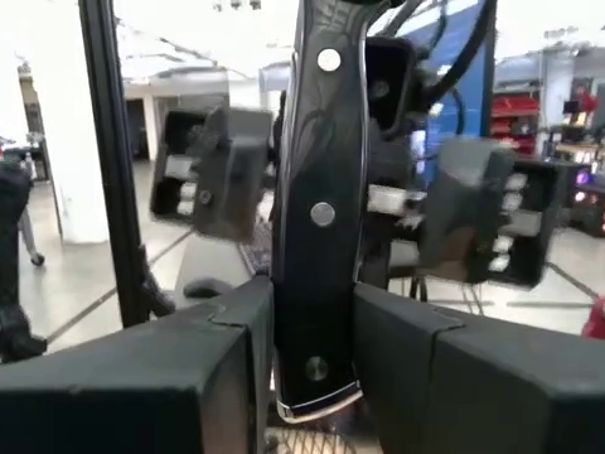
closest between the spot at <218, 43> and the spot at <327, 331> - the spot at <327, 331>
distance between the spot at <300, 385> and the spot at <218, 43> - 512 centimetres
foreground pick, the spot at <300, 385> vs the spot at <547, 313> - the spot at <300, 385>
distance the spot at <165, 269> to the spot at <64, 174> - 150 centimetres
the spot at <64, 174> distance from lens - 396 centimetres
the spot at <284, 286> depth value - 10 centimetres
the spot at <165, 269> range from camera - 365 centimetres
